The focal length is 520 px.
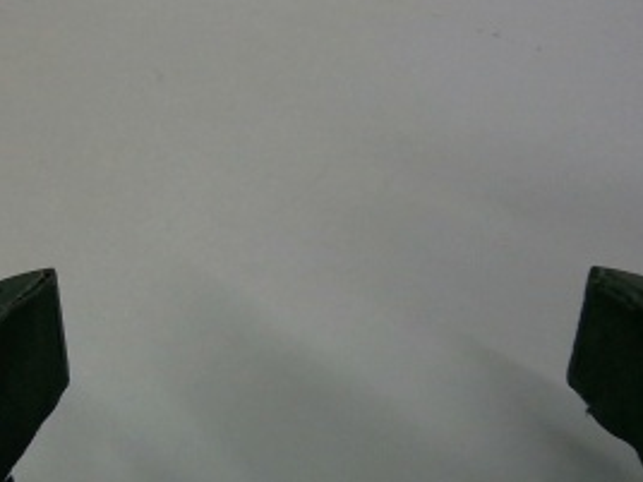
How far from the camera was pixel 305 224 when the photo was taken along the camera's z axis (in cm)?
14.9

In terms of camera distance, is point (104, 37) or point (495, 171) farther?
point (104, 37)

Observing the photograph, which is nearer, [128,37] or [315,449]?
[315,449]

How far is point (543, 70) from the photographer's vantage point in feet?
0.582

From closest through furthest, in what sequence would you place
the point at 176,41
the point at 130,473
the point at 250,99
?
the point at 130,473, the point at 250,99, the point at 176,41

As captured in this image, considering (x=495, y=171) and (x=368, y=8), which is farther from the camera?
(x=368, y=8)

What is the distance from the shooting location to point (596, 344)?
0.290ft

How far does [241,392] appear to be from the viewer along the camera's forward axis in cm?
12.3

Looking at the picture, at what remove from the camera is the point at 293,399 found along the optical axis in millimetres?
122

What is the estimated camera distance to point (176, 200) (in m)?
0.156

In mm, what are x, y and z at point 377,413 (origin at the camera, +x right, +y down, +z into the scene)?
(12, 39, 119)

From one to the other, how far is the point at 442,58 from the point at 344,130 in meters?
0.046

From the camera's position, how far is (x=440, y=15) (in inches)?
7.76

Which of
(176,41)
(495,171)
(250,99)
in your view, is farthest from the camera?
(176,41)

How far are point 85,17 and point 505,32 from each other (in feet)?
0.553

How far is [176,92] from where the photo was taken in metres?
0.183

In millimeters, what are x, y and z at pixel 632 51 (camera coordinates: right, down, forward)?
(100, -61, 180)

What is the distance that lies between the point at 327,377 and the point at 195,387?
0.105 ft

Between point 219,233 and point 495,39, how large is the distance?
118 millimetres

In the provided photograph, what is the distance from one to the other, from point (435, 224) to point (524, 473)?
0.064 m

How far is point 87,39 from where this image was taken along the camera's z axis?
0.207m

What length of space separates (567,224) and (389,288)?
0.051 metres

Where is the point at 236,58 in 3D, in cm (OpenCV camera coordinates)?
(-3.2, -6.8, 19.2)
